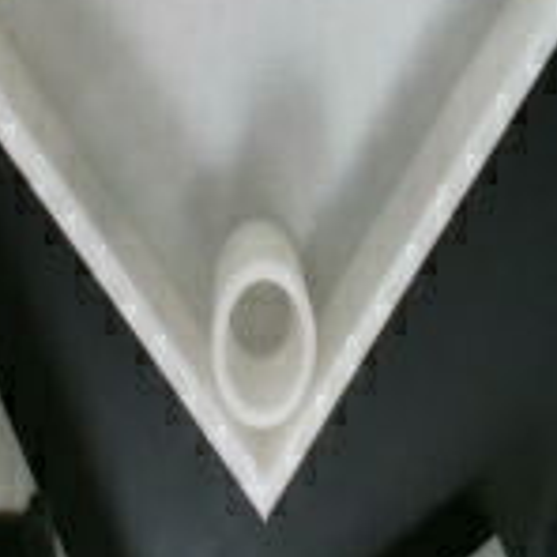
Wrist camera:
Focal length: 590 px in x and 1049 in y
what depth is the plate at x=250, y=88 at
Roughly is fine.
~20 centimeters
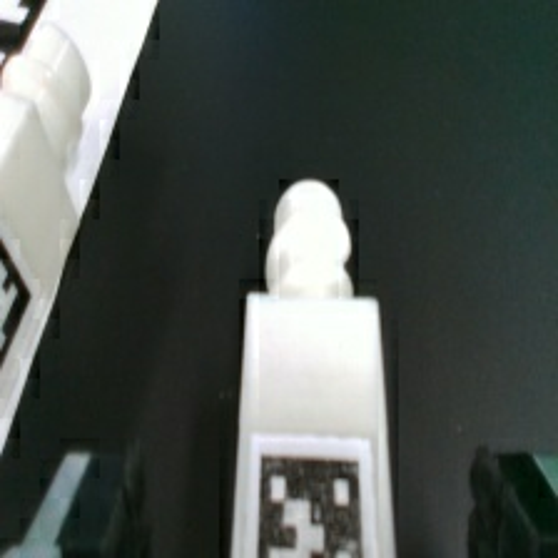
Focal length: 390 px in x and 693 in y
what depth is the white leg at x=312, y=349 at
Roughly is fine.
~8 centimeters
